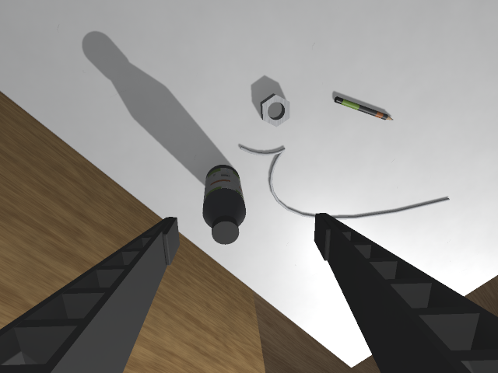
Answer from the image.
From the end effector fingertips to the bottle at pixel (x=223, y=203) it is 6.7 in.
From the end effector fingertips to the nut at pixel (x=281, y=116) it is 10.9 in.
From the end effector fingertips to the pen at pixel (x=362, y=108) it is 13.2 in.
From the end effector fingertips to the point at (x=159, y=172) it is 12.0 in.
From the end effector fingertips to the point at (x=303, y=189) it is 12.6 in.
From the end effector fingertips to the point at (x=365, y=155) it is 14.1 in.
